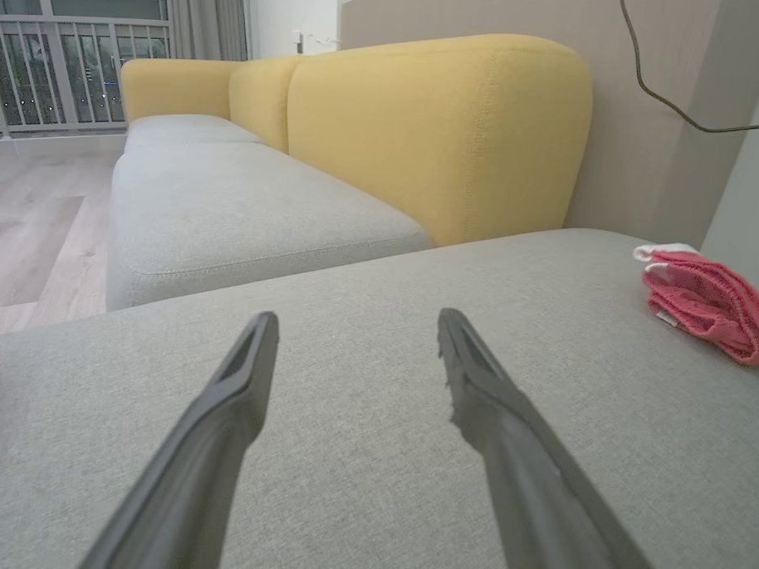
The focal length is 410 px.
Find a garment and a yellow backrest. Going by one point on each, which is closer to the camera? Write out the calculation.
Garment: at (736, 316), depth: about 34.6 cm
Yellow backrest: at (438, 129), depth: about 78.6 cm
Comparison: 34.6 < 78.6
Closer to the camera: garment
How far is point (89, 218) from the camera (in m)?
1.835
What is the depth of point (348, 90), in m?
1.119
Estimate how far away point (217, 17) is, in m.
3.261
